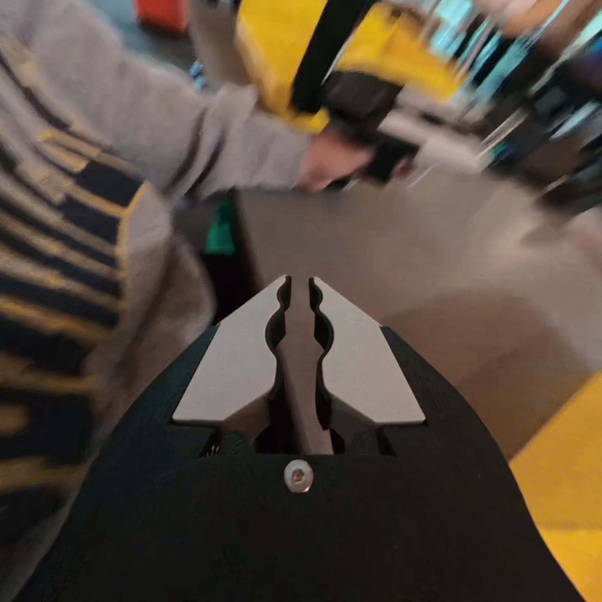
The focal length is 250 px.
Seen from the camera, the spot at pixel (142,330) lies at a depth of 20.9 cm.
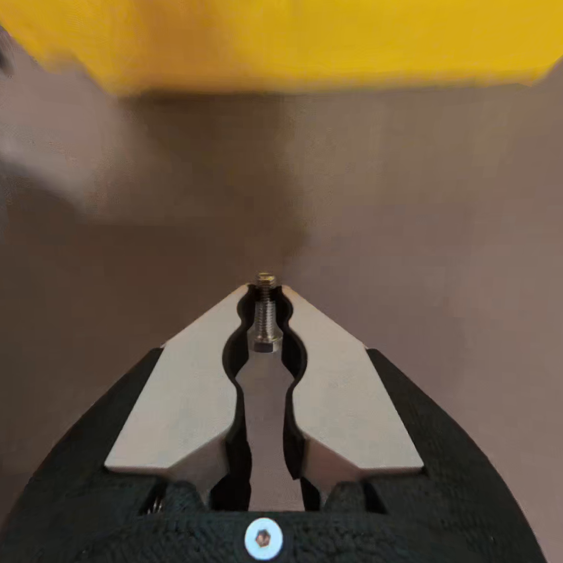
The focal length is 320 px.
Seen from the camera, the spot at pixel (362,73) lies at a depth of 19.9 cm.
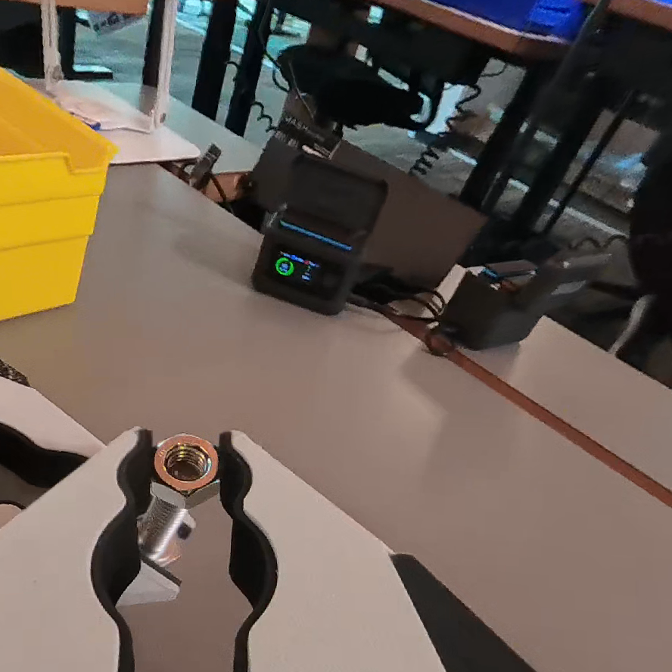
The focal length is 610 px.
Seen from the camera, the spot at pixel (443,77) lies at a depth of 189.1 cm.
